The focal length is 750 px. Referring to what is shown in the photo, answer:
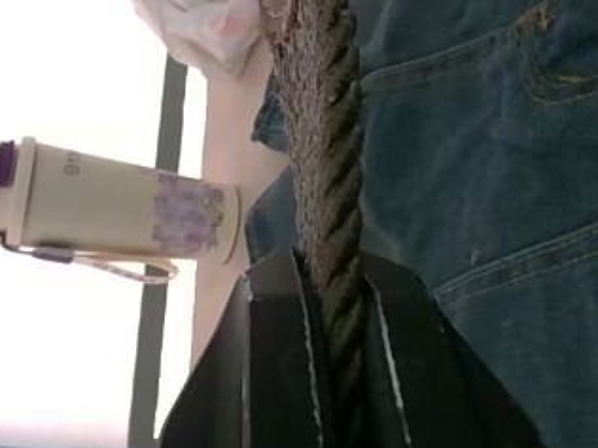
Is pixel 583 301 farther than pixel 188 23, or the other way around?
pixel 188 23

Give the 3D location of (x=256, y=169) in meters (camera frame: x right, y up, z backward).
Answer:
(-0.032, 0.041, -0.558)

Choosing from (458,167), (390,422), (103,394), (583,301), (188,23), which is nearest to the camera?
(390,422)

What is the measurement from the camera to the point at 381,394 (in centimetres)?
6.8

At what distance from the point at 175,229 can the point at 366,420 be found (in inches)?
19.85

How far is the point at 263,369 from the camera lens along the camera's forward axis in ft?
0.221

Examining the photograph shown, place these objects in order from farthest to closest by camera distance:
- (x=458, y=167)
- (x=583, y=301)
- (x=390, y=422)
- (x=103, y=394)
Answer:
(x=103, y=394), (x=458, y=167), (x=583, y=301), (x=390, y=422)

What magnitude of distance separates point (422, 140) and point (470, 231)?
5.4cm

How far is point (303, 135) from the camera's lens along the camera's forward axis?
0.290ft

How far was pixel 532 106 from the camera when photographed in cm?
25.4

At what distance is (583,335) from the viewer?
217mm

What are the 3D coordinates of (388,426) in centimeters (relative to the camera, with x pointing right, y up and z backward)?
(0.8, -1.8, -6.5)

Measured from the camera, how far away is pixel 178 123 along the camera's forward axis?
0.915 metres

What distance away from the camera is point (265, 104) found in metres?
0.527

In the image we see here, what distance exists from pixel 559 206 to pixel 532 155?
23 millimetres

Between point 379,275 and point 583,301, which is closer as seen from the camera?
point 379,275

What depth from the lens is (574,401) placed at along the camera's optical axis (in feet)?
0.706

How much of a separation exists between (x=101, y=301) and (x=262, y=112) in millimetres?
385

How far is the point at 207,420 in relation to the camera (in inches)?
2.62

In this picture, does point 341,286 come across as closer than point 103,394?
Yes

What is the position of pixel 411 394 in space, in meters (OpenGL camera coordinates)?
(0.010, -0.015, -0.065)

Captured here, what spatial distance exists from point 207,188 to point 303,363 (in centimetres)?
52.1

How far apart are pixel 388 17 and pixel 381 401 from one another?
297 mm
